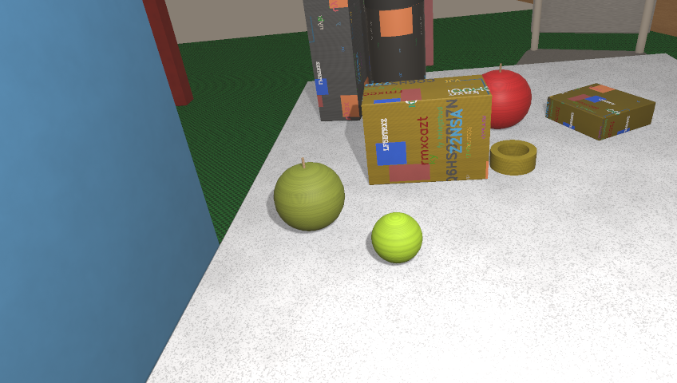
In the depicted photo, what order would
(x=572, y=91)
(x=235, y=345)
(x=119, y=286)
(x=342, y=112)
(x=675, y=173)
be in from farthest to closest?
(x=119, y=286) → (x=342, y=112) → (x=572, y=91) → (x=675, y=173) → (x=235, y=345)

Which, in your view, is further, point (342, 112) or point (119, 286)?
point (119, 286)

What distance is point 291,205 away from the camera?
41.9 centimetres

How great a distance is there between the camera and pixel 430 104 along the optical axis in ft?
1.503

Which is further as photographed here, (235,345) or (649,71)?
(649,71)

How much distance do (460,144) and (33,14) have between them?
547mm

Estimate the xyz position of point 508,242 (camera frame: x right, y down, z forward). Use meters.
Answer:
(0.146, 0.044, 0.405)

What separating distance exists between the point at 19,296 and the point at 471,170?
53.8cm

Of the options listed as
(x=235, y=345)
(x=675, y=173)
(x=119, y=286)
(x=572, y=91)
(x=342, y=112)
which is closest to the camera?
(x=235, y=345)

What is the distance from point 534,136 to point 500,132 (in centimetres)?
4.1

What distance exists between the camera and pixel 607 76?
2.300 feet

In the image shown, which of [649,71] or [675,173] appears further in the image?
[649,71]

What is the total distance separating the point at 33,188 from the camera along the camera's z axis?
0.578 metres

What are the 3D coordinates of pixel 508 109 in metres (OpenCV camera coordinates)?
(0.200, -0.096, 0.553)

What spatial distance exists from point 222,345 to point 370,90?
0.965 feet

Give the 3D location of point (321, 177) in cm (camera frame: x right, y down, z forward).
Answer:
(-1.5, -1.3, 42.3)

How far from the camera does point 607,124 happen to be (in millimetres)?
529

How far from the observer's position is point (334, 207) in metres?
0.428

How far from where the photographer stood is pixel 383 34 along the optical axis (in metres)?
0.593

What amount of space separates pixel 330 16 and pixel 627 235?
16.53 inches

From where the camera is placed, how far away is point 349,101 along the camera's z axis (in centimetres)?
65.9

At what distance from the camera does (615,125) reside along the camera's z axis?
1.755ft

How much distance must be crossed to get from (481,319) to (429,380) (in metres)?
0.065
